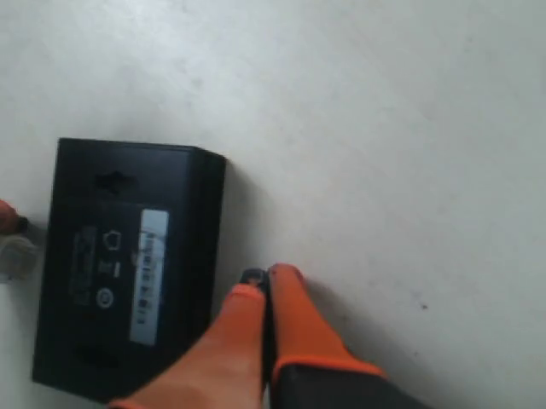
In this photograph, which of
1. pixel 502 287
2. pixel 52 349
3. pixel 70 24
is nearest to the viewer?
pixel 502 287

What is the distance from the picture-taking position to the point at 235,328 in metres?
0.08

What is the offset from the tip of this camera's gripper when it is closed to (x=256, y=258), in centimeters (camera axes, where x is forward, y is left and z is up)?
(1.7, 0.5, 0.9)

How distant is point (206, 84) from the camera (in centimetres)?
14.9

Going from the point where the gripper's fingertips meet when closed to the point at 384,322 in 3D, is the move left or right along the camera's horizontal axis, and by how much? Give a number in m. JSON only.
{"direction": "right", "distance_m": 0.033}

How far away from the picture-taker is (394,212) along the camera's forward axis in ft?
0.40

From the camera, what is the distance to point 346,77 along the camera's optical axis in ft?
0.43

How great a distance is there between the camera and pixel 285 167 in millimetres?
136

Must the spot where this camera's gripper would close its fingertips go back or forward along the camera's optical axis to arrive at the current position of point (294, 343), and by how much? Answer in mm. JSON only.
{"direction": "back", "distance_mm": 42}

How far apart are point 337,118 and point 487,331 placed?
73mm

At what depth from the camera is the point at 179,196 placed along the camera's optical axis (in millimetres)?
123

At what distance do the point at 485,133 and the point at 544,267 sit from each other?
0.125 ft

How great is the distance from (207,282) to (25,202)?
0.303 ft

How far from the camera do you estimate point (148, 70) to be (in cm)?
15.7

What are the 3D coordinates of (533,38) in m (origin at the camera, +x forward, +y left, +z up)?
(0.115, -0.071, 0.041)

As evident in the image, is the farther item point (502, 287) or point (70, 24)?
point (70, 24)

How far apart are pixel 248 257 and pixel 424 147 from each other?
2.53 inches

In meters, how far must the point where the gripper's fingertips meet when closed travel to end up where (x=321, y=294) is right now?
0.02

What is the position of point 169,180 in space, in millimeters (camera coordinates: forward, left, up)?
(125, 30, 2)

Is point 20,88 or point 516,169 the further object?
point 20,88

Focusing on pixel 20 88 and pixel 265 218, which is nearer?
pixel 265 218

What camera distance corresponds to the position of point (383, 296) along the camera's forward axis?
12.2 centimetres

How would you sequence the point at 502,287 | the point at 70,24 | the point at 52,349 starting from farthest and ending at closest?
1. the point at 70,24
2. the point at 52,349
3. the point at 502,287

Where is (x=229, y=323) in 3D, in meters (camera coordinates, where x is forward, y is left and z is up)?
(0.085, 0.008, -0.027)

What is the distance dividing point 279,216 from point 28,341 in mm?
116

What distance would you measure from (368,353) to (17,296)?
0.14 metres

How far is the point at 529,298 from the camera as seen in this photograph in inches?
4.32
